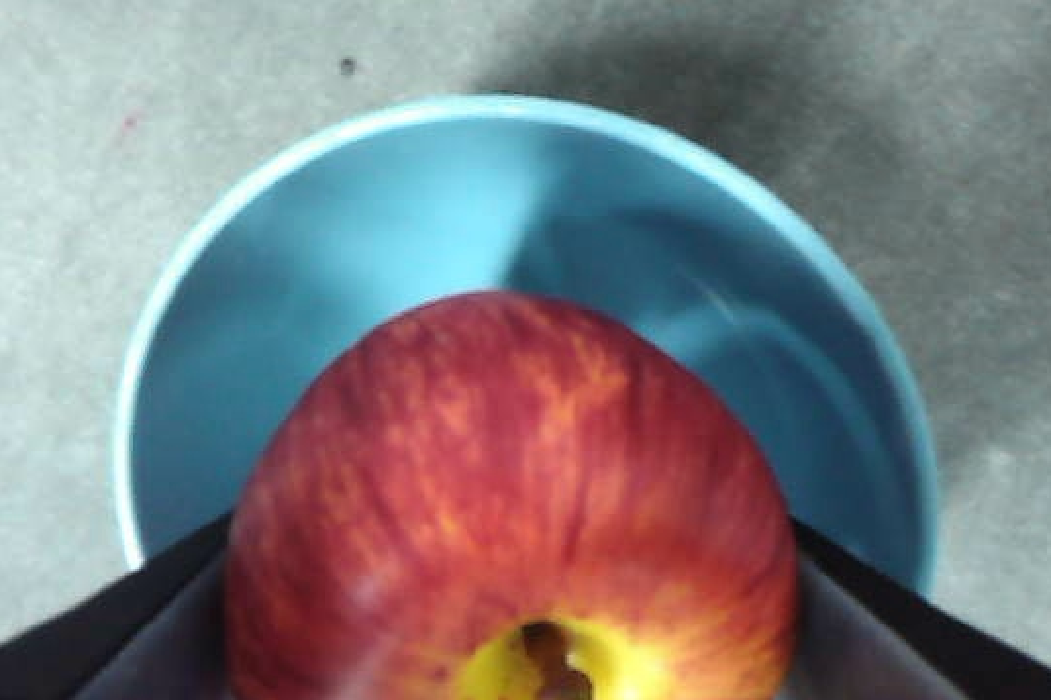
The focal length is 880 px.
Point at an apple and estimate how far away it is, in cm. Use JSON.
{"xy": [512, 538], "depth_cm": 8.7}
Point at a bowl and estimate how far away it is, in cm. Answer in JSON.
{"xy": [408, 204], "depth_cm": 15.0}
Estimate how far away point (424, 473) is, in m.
0.088
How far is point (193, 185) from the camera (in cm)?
18.5
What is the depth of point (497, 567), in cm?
8.7
